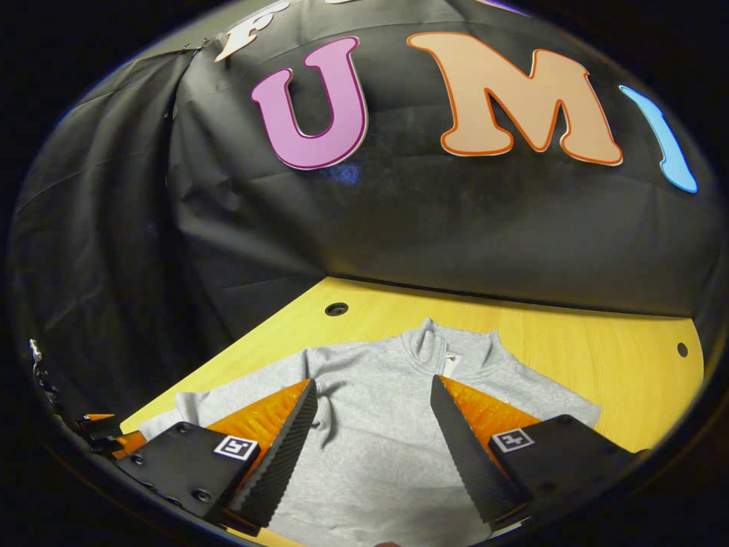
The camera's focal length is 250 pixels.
How far from the camera would you say the surface at (326, 286) is? -> Approx. 66.5 centimeters
Kindly provide the distance between the surface at (368, 203) and the sweatshirt at (376, 425). -> Approx. 44.3 centimeters
How far off is the sweatshirt at (376, 425) from whoever took this picture? -> Approx. 24.9 centimeters
Between the surface at (468, 164) and the surface at (368, 203), what's closest to the camera? -> The surface at (468, 164)
Quick one: depth of the surface at (567, 330)? -> Approx. 34.2 centimeters
How far away does the surface at (228, 116) sit from the point where this was shot? -> Approx. 38.4 centimeters
Distance of the surface at (449, 151) from the lens? -> Approx. 35.5 centimeters
What depth would a depth sensor at the camera report for the surface at (550, 262)? -> Approx. 36.5 centimeters
